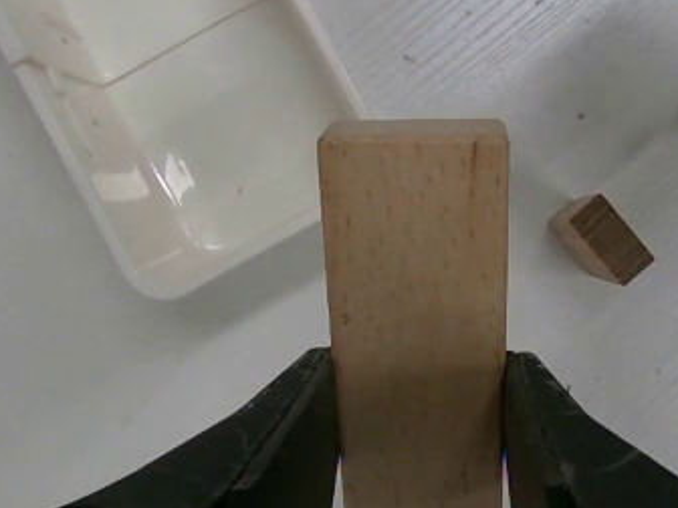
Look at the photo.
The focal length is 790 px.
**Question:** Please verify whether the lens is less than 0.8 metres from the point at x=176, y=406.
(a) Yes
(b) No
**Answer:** a

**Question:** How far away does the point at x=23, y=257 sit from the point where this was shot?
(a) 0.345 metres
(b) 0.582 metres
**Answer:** a

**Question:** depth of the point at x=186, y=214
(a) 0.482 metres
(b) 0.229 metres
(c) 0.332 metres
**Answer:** c

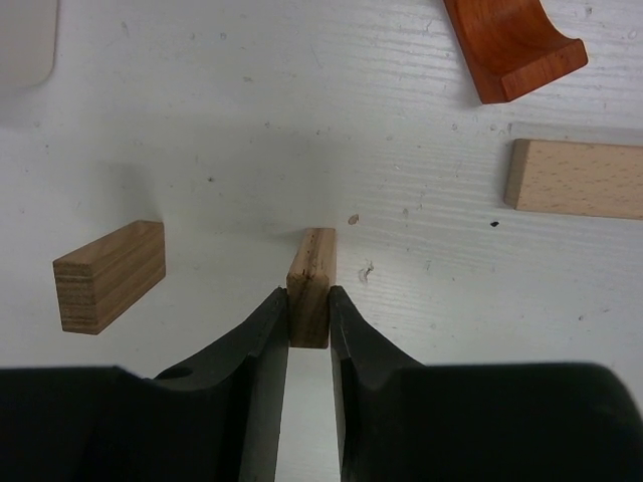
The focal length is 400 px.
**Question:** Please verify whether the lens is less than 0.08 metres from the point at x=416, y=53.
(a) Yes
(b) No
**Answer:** b

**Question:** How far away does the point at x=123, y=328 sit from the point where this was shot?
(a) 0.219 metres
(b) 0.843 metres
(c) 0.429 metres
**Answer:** a

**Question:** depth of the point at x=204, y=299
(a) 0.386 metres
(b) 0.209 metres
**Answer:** b

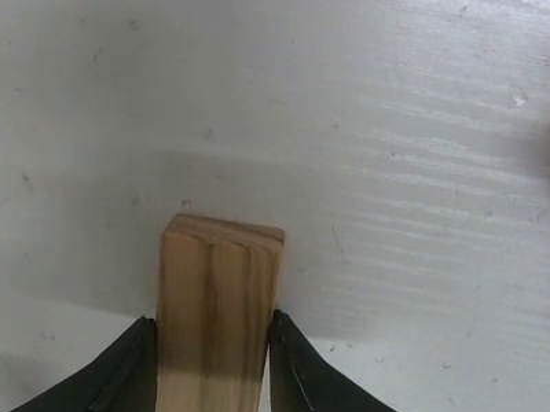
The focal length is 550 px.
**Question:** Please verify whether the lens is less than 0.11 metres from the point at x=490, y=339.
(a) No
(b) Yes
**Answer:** a

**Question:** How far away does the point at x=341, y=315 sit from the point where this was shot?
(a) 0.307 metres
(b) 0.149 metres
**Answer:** b

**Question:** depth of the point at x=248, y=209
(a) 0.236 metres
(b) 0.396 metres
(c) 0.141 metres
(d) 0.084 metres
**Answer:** c

